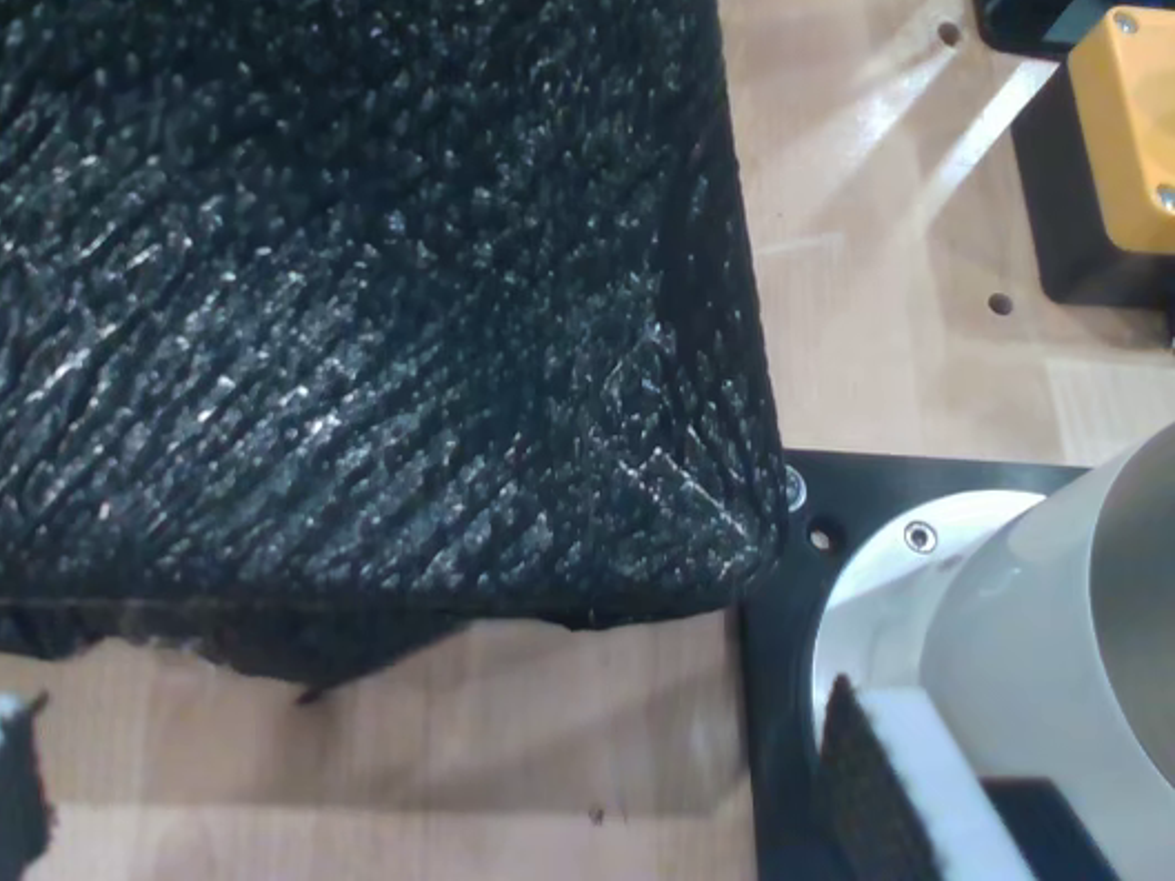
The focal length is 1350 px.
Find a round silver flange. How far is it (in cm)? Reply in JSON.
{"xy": [887, 593], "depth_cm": 35.5}
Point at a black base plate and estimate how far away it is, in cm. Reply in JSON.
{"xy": [856, 491], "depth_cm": 38.0}
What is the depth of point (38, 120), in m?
0.291
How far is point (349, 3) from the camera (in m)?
0.321
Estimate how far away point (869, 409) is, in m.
0.398
